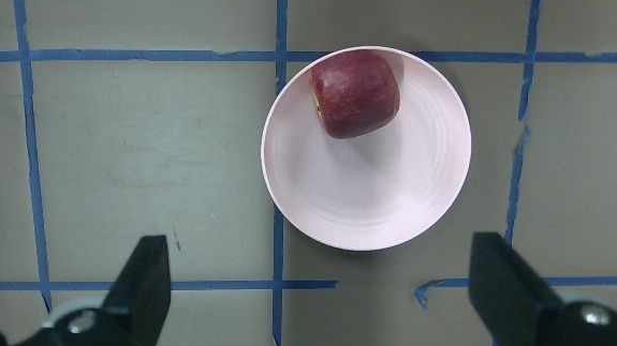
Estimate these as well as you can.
In camera coordinates, the plate has a depth of 50.1 cm.
To fit around the apple, the fingers should spread 6.8 cm.
Seen from the camera, the apple lies at a depth of 40.3 cm.
The real-world distance between the plate at (367, 192) and the apple at (355, 90) is approximately 13.9 cm.
